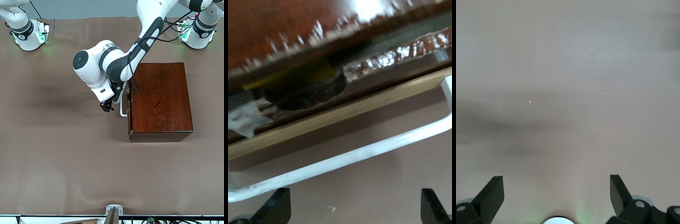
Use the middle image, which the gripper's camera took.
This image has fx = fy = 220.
How far from the handle at (356,153) is the surface at (301,128) in inches? Reply in plain English. The surface at (301,128) and the handle at (356,153) are 1.6 inches apart.
Quick one: depth of the handle at (356,153) in inches? Reply in plain English. In this image, the depth of the handle at (356,153) is roughly 5.5 inches.
How far into the scene is the surface at (239,36), counting from the camera in inches? Reply in plain English. The surface at (239,36) sits 3.8 inches from the camera.
Looking from the camera, how much further away is the surface at (410,97) than the surface at (353,37) in inches? Reply in plain English. The camera's distance to the surface at (410,97) is greater than its distance to the surface at (353,37) by 7.7 inches.
Give me the depth of the surface at (330,54). Use inches. Reply in plain English. The range from the camera to the surface at (330,54) is 3.8 inches.
Say the depth of the surface at (313,13). Use inches. Reply in plain English. The camera is separated from the surface at (313,13) by 3.6 inches.
